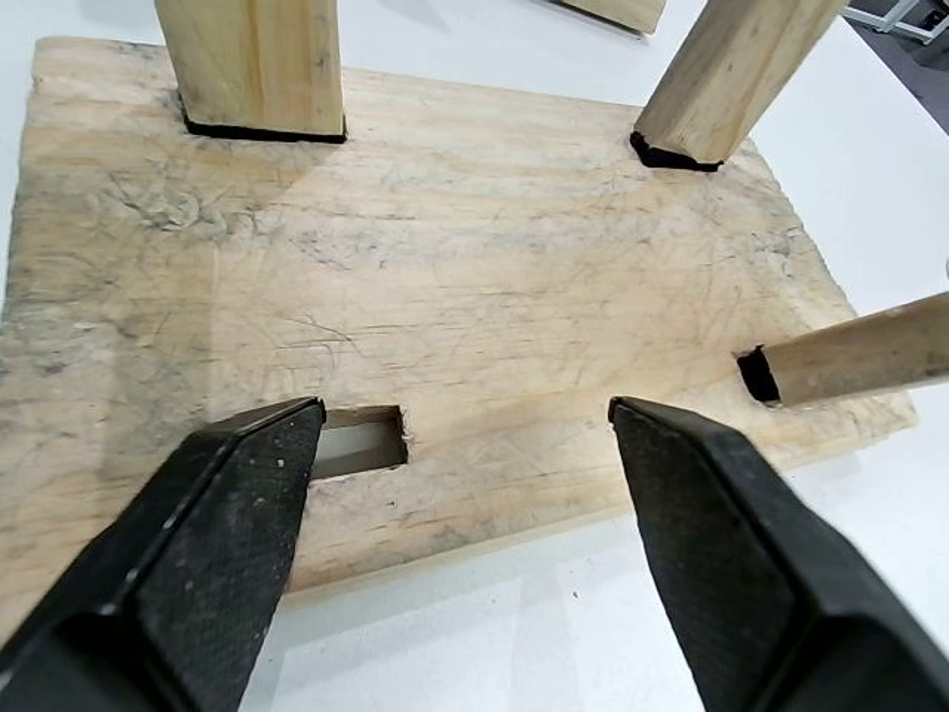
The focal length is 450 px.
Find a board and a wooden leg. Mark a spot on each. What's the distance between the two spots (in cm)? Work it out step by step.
Board: pixel (479, 267), depth ≈ 13.1 cm
Wooden leg: pixel (255, 63), depth ≈ 11.5 cm
Offset across the image ≈ 7.5 cm
Depth offset = 13.1 - 11.5 = 1.6 cm
Straight-line distance = √(offset across the image² + depth offset²) = √(7.5² + 1.6²) = 7.7 cm
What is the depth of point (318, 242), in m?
0.120
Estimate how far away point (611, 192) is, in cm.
16.5
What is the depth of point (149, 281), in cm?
10.5
